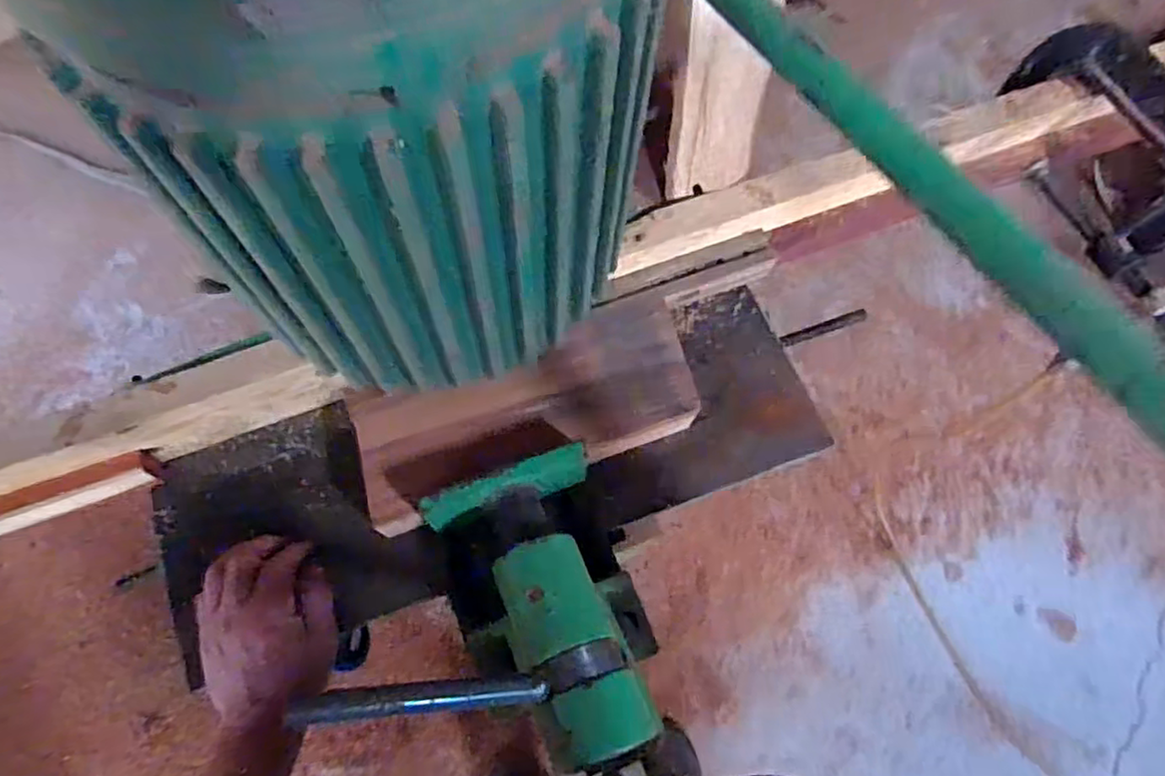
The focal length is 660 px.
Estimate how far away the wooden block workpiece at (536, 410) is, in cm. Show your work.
Edges: (361, 470), (686, 358)
True span ≈ 26.5 cm
Span in the image = √((686 − 361)² + (470 − 358)²) = 344 px
Distance from the camera = focal length × true span / span in the image = 660 × 26.5 / 344 = 50.8 cm
